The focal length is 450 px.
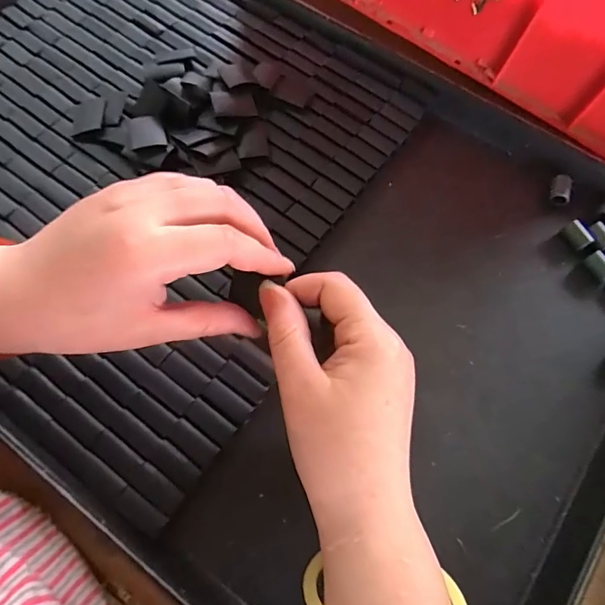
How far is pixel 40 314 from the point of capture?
7.77 inches

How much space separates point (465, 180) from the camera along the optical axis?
0.35 m

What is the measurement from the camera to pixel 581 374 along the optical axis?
0.30 metres

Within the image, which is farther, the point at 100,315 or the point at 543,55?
the point at 543,55

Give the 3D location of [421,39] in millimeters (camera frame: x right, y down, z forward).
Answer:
(103, -227, 386)

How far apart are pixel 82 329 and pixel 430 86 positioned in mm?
316

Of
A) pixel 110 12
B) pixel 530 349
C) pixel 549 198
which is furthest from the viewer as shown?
pixel 110 12

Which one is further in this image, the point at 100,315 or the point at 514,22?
the point at 514,22

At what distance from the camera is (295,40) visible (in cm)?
38.5

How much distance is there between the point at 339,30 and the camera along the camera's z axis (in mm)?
379

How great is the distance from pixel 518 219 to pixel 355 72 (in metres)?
0.18

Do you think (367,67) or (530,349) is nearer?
(530,349)

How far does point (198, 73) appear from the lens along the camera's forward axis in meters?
0.35

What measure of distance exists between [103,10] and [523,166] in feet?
1.26

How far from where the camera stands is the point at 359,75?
0.37 metres

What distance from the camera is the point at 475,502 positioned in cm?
27.2

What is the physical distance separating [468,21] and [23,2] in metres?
0.38

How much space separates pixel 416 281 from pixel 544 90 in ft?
0.63

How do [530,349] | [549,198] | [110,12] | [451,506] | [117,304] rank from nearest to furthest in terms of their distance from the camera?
1. [117,304]
2. [451,506]
3. [530,349]
4. [549,198]
5. [110,12]

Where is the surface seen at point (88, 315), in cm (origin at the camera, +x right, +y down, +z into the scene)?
(-9.4, 0.6, 19.5)

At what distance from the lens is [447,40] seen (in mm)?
373

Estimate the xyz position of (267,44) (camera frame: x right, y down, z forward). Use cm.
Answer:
(-3.0, -22.1, 38.2)

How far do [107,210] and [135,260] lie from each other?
0.03 metres
